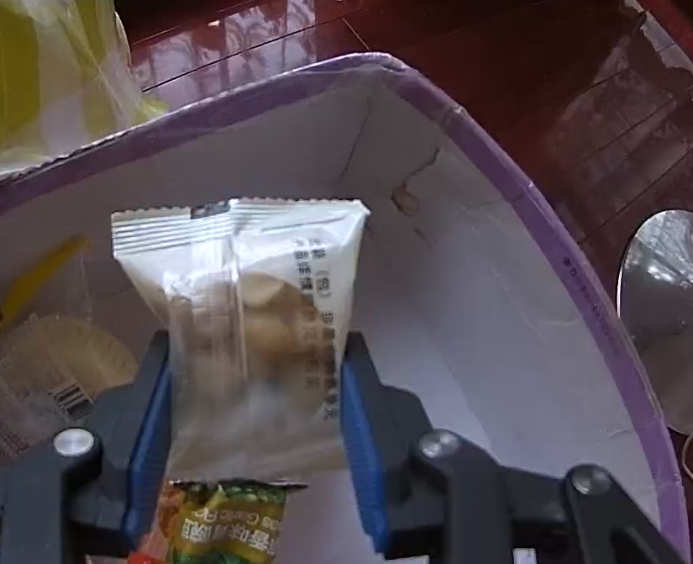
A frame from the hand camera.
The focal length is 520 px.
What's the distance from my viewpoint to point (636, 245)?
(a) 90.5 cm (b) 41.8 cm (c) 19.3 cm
a
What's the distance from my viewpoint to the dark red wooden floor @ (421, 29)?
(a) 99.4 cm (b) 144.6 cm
a
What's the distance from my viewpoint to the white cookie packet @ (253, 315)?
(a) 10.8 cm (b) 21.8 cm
a
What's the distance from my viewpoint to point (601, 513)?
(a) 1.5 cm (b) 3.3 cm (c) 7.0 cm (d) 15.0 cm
c
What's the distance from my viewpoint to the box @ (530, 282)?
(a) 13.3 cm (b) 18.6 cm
b
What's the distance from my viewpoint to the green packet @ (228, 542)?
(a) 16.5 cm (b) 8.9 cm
a
